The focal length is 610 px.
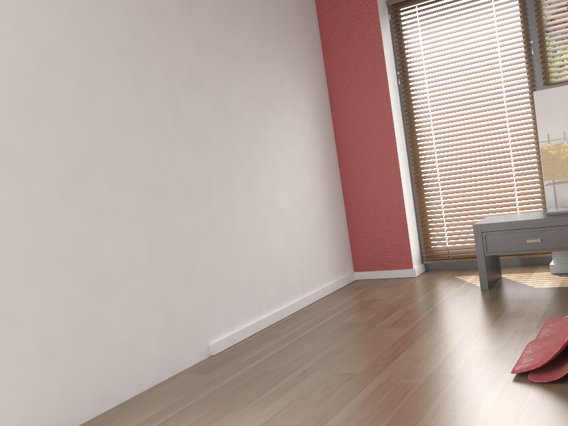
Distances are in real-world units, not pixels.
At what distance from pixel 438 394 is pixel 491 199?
2.49 meters

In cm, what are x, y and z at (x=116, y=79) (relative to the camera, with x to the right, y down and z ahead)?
(-79, -63, 290)

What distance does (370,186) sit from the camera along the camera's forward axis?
15.5 ft

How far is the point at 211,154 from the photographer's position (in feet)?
11.4

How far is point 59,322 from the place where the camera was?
2485mm

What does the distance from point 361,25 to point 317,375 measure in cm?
290

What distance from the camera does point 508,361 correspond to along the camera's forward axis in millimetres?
2505

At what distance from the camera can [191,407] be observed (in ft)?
8.27

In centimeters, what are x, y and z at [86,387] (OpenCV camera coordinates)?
(-84, 74, 256)

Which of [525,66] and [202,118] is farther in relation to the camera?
[525,66]

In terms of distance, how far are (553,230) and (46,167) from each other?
2.80 m

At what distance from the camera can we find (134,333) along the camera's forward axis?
9.27 ft

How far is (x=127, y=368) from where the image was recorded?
276 cm

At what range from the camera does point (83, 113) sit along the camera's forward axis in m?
2.71

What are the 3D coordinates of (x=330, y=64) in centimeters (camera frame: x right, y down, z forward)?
(37, -116, 477)

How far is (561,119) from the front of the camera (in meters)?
3.90

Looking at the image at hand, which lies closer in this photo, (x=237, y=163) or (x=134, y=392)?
(x=134, y=392)

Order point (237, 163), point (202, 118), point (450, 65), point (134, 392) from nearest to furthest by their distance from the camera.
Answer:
point (134, 392) < point (202, 118) < point (237, 163) < point (450, 65)

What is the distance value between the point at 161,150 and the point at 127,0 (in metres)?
0.75

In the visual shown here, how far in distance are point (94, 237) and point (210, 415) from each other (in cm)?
93

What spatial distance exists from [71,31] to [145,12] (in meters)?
0.53

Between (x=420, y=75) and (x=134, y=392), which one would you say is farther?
(x=420, y=75)

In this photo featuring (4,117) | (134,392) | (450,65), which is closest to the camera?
(4,117)
